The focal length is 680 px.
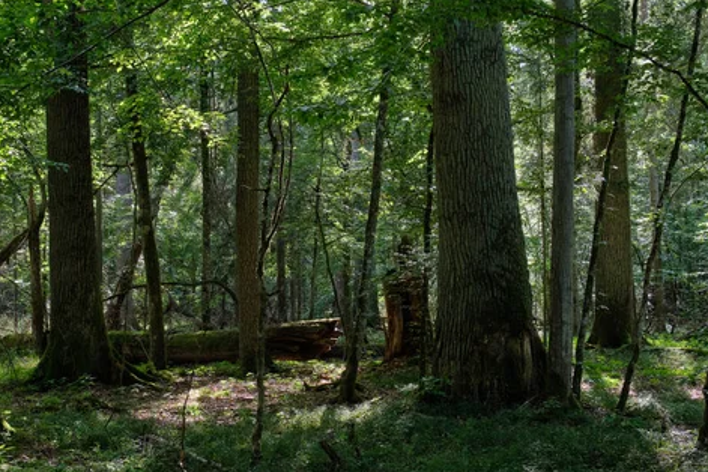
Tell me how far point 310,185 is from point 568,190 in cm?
1146

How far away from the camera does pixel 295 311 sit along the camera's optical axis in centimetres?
2924

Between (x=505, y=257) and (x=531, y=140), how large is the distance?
4893 millimetres

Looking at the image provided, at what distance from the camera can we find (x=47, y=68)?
7664 millimetres

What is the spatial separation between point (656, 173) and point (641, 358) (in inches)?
586

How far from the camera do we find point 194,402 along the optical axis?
10.2 metres

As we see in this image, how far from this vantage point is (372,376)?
11888mm

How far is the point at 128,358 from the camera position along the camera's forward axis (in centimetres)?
1297

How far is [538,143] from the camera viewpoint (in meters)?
12.0

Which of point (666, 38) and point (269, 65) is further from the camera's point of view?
point (269, 65)

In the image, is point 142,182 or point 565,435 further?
point 142,182

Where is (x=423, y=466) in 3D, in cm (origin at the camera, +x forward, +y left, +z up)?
(625, -64, -212)

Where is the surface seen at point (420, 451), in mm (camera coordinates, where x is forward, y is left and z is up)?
(6871, -668, -2178)

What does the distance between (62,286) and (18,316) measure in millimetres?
17782

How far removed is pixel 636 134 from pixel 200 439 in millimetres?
10607

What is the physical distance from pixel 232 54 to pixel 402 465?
254 inches

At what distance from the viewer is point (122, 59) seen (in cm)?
983

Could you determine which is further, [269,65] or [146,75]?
[146,75]

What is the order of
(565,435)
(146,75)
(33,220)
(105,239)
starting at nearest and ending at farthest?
(565,435) → (146,75) → (33,220) → (105,239)

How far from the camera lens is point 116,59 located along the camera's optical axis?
9873 mm

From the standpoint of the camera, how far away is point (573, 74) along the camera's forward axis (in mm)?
8180

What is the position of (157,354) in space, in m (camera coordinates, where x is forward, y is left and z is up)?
(13.04, 3.77, -2.26)

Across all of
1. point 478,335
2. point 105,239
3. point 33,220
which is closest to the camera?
point 478,335
